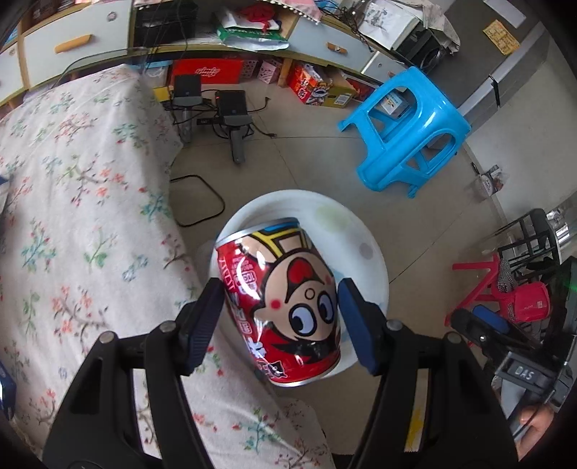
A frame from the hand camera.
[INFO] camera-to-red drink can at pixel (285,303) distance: 9.3 centimetres
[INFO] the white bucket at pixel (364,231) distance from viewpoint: 24.1 centimetres
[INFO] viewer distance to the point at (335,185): 72.6 centimetres
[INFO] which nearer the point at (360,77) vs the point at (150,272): The point at (150,272)
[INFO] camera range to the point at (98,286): 11.6 centimetres
